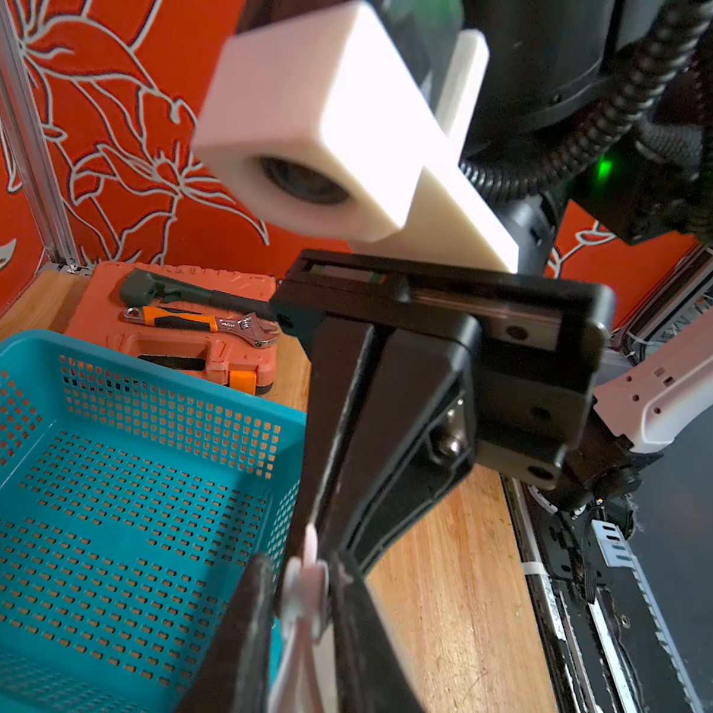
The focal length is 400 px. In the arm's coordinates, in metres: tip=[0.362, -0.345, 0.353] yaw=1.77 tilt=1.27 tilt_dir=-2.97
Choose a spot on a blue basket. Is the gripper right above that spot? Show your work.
Blue basket: at (18, 565)
Spot straight below the gripper: (300, 570)
Error right in the image ~ -0.233 m
Error up in the image ~ 0.102 m
Image right, in the arm's axes = (cos(yaw), sin(yaw)) = (cos(1.77), sin(1.77)) = (-0.198, 0.980)
Image up, in the arm's axes = (-sin(yaw), cos(yaw)) = (-0.980, -0.198)
Move = error right * image right + error up * image up = -0.233 * (-0.198, 0.980) + 0.102 * (-0.980, -0.198) = (-0.054, -0.249) m
Target = tip + move = (0.362, -0.345) + (-0.054, -0.249) = (0.308, -0.594) m
Length of the move = sqrt((-0.054)**2 + (-0.249)**2) = 0.255 m
Lined up (within 0.02 m)? 0.255 >= 0.02, so no
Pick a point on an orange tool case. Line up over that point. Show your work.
Orange tool case: at (220, 357)
Spot straight below the gripper: (300, 570)
Error right in the image ~ -0.074 m
Error up in the image ~ 0.323 m
Image right, in the arm's axes = (cos(yaw), sin(yaw)) = (cos(1.77), sin(1.77)) = (-0.198, 0.980)
Image up, in the arm's axes = (-sin(yaw), cos(yaw)) = (-0.980, -0.198)
Move = error right * image right + error up * image up = -0.074 * (-0.198, 0.980) + 0.323 * (-0.980, -0.198) = (-0.302, -0.136) m
Target = tip + move = (0.362, -0.345) + (-0.302, -0.136) = (0.060, -0.481) m
Length of the move = sqrt((-0.302)**2 + (-0.136)**2) = 0.331 m
Lined up already (within 0.02 m)? 0.331 >= 0.02, so no
